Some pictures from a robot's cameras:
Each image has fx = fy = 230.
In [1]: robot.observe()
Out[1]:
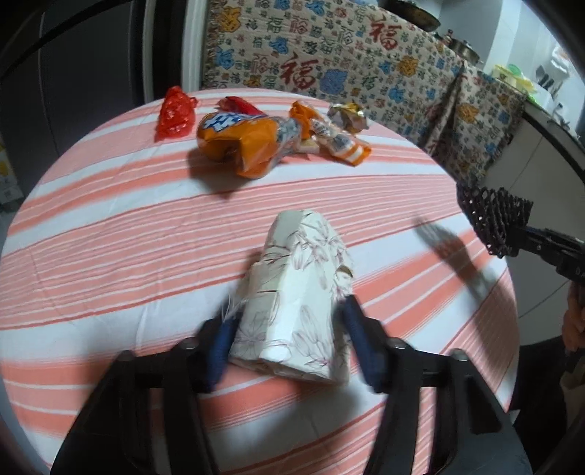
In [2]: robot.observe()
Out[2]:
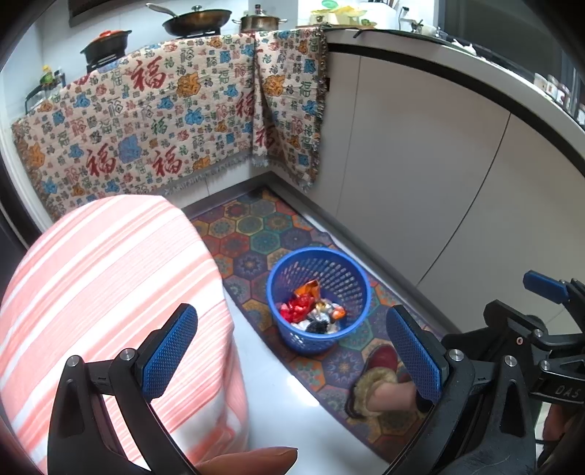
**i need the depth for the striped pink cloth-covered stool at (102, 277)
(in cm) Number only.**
27.1

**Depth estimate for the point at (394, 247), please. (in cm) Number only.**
69.6

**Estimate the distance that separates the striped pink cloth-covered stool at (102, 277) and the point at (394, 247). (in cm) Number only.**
78.0

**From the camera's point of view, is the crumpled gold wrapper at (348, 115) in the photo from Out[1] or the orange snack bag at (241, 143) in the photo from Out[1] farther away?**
crumpled gold wrapper

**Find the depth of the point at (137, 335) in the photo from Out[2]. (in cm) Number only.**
22.0

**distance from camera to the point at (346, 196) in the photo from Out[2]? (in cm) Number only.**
78.4

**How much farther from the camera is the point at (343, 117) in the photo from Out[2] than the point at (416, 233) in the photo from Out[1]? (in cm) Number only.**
41.1

